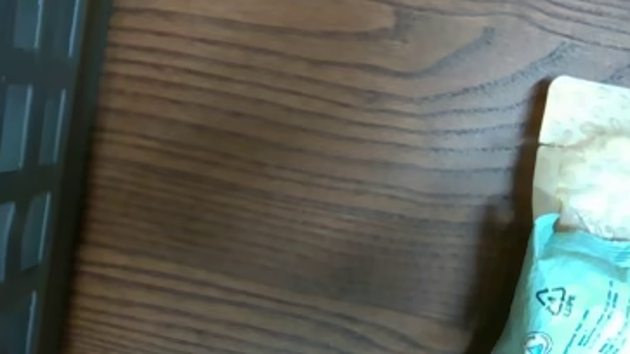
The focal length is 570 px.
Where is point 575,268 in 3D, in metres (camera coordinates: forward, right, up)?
(0.174, 0.084, -0.029)

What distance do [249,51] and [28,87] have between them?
0.284ft

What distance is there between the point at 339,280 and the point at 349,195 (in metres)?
0.036

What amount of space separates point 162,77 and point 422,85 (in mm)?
108

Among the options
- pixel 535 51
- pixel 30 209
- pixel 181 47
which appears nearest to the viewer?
pixel 30 209

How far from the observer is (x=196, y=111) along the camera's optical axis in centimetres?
24.1

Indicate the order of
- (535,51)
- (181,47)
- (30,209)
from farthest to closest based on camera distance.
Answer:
1. (181,47)
2. (535,51)
3. (30,209)

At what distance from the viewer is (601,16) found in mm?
213

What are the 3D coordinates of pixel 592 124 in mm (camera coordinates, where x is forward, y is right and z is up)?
(199, 102, 19)

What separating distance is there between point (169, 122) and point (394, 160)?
0.096 m

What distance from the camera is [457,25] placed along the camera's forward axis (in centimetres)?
22.2

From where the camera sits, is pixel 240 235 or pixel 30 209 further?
pixel 240 235

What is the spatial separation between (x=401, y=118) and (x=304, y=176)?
1.83 inches

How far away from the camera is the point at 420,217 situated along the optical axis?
0.755 ft

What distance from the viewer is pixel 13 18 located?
6.38 inches

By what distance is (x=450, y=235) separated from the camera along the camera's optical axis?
0.229 m

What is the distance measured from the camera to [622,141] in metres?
0.195

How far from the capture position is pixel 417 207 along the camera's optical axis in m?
0.230

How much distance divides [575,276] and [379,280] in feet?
0.277

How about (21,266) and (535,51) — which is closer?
(21,266)

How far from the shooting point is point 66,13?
0.192 metres

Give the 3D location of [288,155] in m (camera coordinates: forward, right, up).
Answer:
(0.236, -0.010, 0.009)
